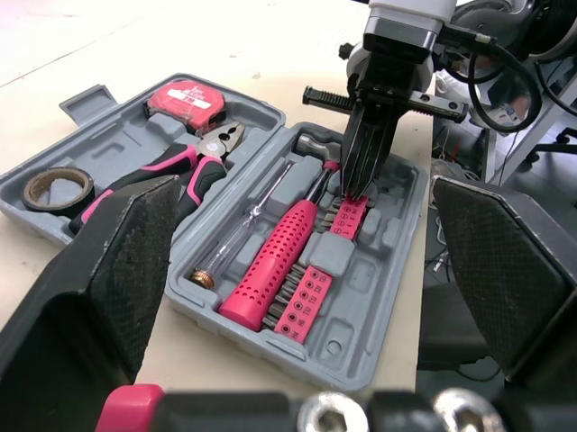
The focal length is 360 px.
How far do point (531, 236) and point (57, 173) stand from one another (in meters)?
0.277

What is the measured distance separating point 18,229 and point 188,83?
196mm

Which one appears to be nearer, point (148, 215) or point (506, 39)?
point (148, 215)

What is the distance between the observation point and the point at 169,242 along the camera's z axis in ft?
0.295

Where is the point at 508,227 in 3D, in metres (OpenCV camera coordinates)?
(0.042, 0.002, 0.067)

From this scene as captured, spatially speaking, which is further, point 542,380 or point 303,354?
point 303,354

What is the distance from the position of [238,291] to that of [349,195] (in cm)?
11.4

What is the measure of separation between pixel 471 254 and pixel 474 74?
0.989 ft

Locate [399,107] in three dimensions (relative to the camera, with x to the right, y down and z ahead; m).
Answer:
(0.081, -0.080, 0.259)

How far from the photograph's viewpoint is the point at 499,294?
0.070 meters

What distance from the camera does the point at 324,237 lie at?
0.237 m

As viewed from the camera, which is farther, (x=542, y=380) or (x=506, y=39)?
(x=506, y=39)

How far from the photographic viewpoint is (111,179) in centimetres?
25.0

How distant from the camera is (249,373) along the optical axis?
0.583 ft

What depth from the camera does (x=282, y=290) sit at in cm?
21.4

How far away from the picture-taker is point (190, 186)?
251mm

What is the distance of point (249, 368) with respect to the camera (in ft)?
0.592
